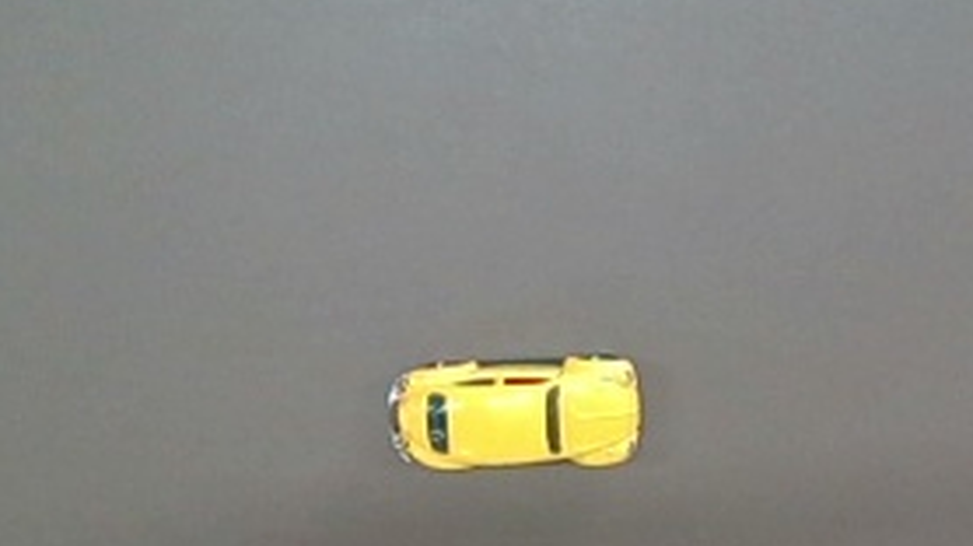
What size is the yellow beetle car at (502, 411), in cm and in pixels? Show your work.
Real size ~ 10.9 cm
Endpoints: (390, 411), (638, 411)
Size in the image = 638 - 390 = 248 px
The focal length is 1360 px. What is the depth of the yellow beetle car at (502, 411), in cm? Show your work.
Depth = focal length * real size / size in the image = 1360 * 10.9 / 248 = 59.8 cm
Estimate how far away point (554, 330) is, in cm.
60.8
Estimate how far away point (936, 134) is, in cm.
59.3
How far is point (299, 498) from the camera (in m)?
0.620
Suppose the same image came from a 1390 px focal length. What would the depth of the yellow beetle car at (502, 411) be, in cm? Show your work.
Depth = focal length * real size / size in the image = 1390 * 10.9 / 248 = 61.1 cm
